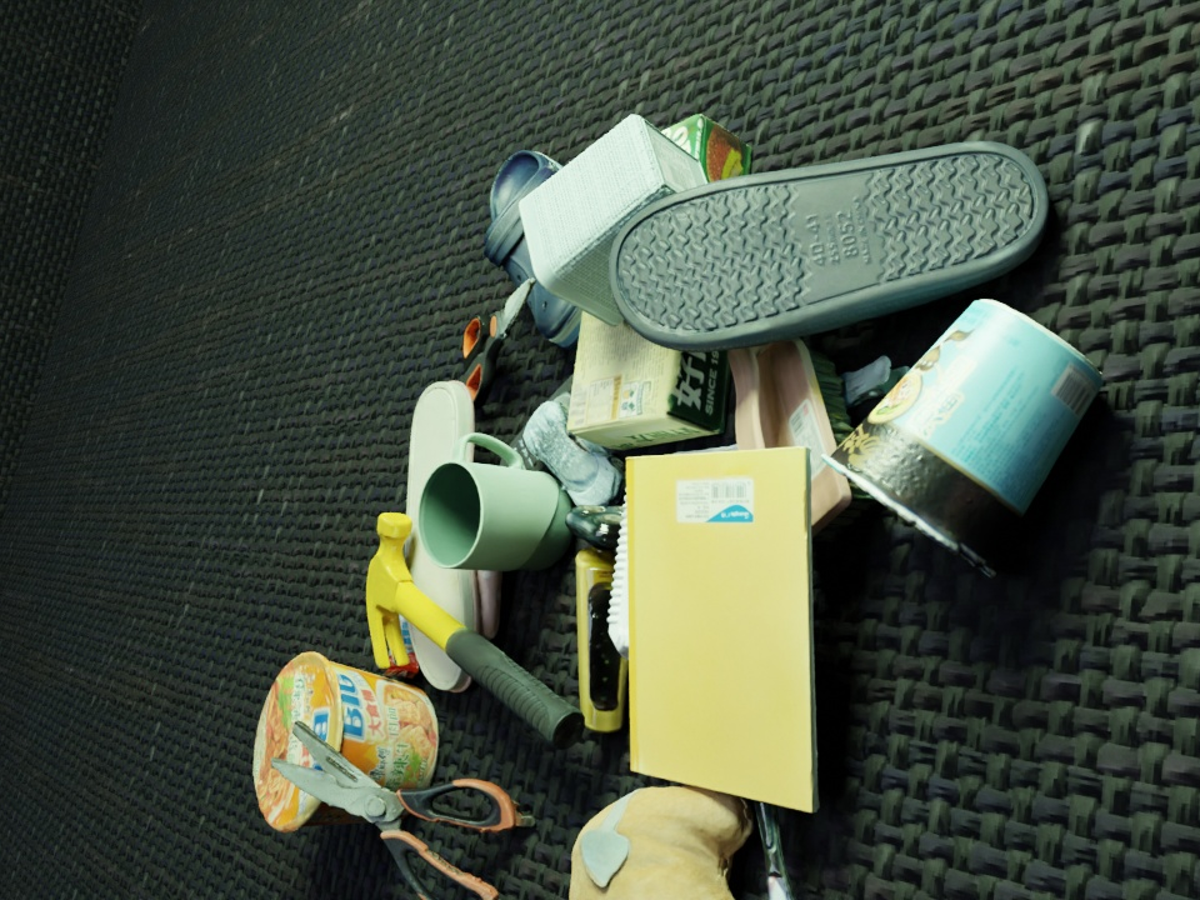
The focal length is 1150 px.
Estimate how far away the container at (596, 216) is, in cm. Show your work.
Edges: (653, 126), (552, 294)
Physical size across the view ≈ 13.8 cm
Size in the image = √((653 − 552)² + (294 − 126)²) = 196 px
Distance from the camera = focal length × physical size ÷ size in the image = 1150 × 13.8 ÷ 196 = 81.0 cm
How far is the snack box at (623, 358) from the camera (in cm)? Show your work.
Edges: (676, 121), (648, 447)
Physical size across the view ≈ 25.0 cm
Size in the image = √((676 − 648)² + (447 − 121)²) = 327 px
Distance from the camera = focal length × physical size ÷ size in the image = 1150 × 25.0 ÷ 327 = 87.9 cm
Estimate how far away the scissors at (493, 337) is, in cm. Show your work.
Edges: (531, 278), (476, 405)
Physical size across the view ≈ 12.1 cm
Size in the image = √((531 − 476)² + (405 − 278)²) = 138 px
Distance from the camera = focal length × physical size ÷ size in the image = 1150 × 12.1 ÷ 138 = 100.8 cm
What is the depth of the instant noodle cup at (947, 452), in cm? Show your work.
Edges: (1036, 321), (906, 522)
Physical size across the view ≈ 12.9 cm
Size in the image = √((1036 − 906)² + (522 − 321)²) = 239 px
Distance from the camera = focal length × physical size ÷ size in the image = 1150 × 12.9 ÷ 239 = 62.1 cm
